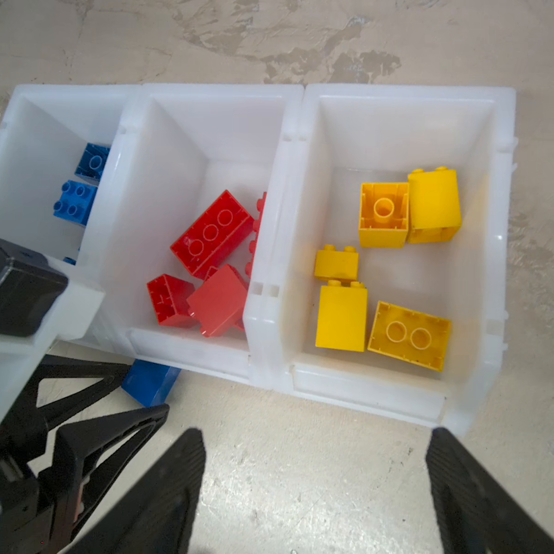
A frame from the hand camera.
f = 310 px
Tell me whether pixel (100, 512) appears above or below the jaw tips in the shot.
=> below
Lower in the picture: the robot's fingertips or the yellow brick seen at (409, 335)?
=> the robot's fingertips
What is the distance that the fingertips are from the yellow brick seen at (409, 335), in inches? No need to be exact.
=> 5 in
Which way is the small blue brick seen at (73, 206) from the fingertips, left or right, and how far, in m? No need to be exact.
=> left 0.20 m
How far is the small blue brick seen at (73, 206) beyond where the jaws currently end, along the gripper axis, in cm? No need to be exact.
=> 19 cm
